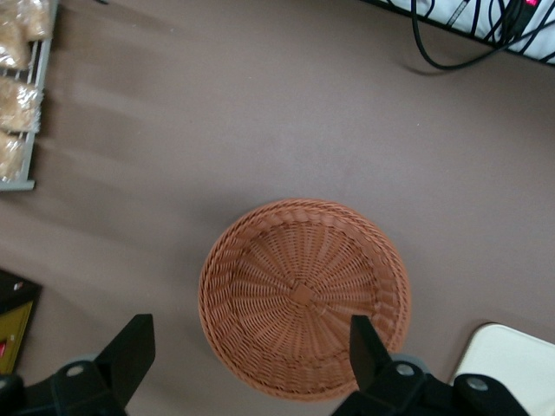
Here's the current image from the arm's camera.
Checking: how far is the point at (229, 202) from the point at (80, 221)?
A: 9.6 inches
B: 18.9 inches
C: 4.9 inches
A: 9.6 inches
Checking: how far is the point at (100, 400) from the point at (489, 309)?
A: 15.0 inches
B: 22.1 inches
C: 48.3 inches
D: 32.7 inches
B: 22.1 inches
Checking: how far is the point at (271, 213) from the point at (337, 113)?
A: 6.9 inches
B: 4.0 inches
A: 6.9 inches
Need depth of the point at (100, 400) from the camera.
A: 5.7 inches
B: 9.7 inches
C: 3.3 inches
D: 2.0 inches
C: 3.3 inches
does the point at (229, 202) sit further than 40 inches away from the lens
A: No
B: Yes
A: No
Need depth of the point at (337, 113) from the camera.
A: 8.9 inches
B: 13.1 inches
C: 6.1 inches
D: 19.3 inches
D: 19.3 inches
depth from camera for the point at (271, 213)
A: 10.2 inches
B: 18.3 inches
B: 18.3 inches
